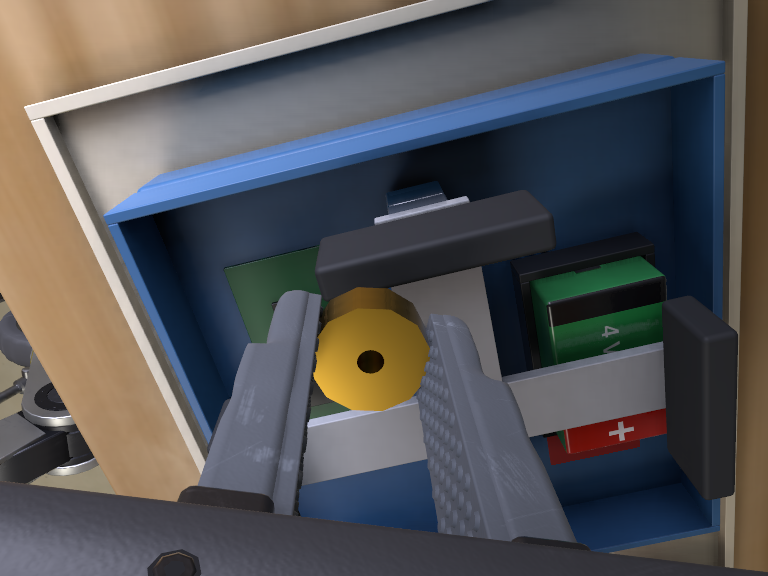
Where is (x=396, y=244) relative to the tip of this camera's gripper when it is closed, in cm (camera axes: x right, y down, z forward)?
(0.7, -2.5, 1.4)

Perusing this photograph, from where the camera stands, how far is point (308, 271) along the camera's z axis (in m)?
0.243

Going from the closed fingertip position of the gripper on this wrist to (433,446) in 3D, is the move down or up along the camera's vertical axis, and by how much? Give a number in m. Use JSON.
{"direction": "down", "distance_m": 0.021}

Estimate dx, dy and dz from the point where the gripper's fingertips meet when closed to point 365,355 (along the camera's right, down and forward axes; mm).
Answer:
(-1, 5, -3)

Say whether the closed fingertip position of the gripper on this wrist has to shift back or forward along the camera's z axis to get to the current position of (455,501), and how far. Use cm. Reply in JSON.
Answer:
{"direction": "back", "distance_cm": 5.3}

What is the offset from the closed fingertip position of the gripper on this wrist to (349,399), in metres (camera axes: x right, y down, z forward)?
(-0.005, 0.015, -0.008)

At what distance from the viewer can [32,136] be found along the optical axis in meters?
0.259

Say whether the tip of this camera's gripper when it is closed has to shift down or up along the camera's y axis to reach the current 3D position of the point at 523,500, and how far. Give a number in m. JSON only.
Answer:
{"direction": "down", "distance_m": 0.021}

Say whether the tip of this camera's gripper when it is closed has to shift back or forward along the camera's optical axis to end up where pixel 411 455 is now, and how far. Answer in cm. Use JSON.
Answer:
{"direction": "forward", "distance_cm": 7.7}

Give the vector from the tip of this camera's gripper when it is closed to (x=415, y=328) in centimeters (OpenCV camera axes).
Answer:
(1.1, -0.3, -1.5)

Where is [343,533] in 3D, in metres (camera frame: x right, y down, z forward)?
(-0.004, 0.027, 0.062)

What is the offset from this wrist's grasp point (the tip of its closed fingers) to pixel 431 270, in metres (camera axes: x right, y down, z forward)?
(0.018, -0.018, 0.013)

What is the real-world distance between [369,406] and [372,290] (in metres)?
0.030

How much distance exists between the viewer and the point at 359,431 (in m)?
0.223

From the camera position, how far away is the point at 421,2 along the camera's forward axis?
228mm

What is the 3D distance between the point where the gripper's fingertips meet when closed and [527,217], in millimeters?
56

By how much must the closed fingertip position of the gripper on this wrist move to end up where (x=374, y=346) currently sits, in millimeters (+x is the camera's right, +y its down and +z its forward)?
(2, 1, -14)

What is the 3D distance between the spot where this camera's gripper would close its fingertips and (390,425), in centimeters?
8.2

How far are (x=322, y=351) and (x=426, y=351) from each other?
0.083 ft
